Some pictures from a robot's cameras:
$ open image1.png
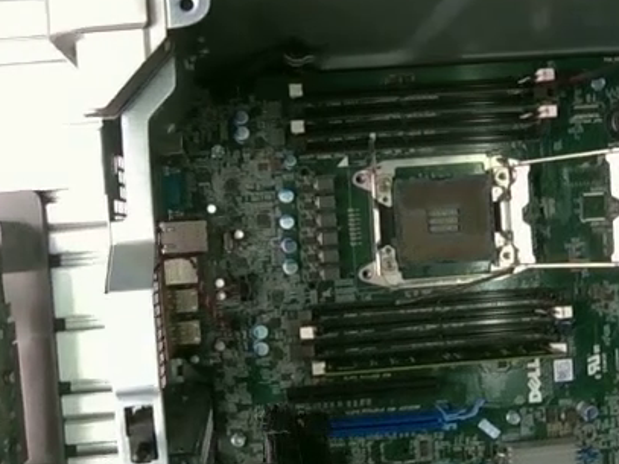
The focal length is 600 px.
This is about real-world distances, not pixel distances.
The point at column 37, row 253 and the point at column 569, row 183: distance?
32.4 cm
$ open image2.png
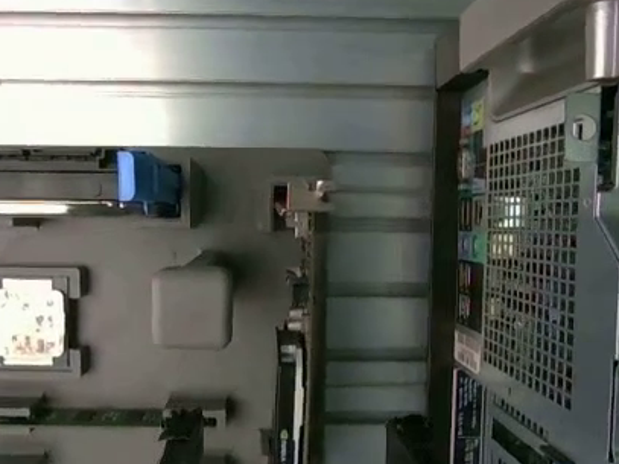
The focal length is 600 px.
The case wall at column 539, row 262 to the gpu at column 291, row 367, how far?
12.0 cm
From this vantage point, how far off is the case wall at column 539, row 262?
25.9 cm
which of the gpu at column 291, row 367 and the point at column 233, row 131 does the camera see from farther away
the point at column 233, row 131
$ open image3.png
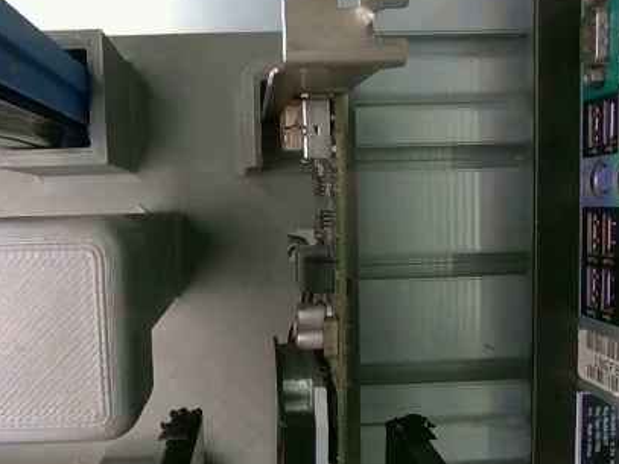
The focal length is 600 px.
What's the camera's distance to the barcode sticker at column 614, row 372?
19.3 cm
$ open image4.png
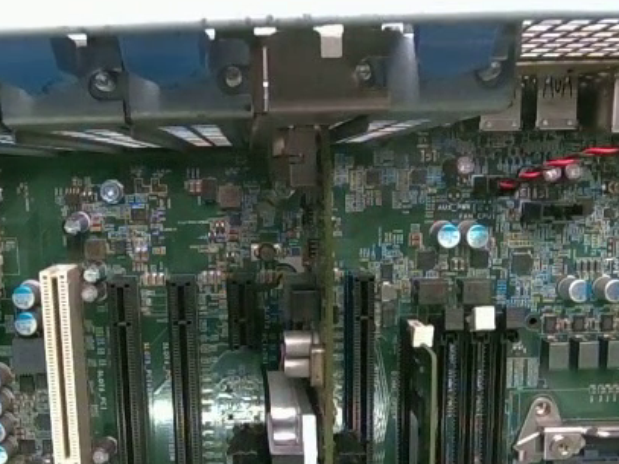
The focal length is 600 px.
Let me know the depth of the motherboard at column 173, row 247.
20.5 cm
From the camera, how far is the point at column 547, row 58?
17.2 cm
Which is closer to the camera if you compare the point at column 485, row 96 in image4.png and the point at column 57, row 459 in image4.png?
the point at column 485, row 96 in image4.png
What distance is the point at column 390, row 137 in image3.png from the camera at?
22.0 cm
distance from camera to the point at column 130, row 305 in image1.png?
19.7 cm
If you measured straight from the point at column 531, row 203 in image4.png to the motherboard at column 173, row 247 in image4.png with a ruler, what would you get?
12.4 cm
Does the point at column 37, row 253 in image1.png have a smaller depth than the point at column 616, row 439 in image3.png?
no
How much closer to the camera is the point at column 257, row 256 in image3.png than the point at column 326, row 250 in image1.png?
13.8 cm
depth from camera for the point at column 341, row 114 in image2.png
36.2 cm
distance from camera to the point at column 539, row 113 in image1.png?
35.4 cm
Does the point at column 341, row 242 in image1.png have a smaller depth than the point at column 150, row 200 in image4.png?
no
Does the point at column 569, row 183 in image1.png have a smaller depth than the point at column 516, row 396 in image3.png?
no
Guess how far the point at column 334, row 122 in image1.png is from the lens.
35.4 cm
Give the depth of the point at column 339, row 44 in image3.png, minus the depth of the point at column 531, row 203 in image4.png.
-11.7 cm
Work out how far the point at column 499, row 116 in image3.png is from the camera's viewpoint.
22.2 cm
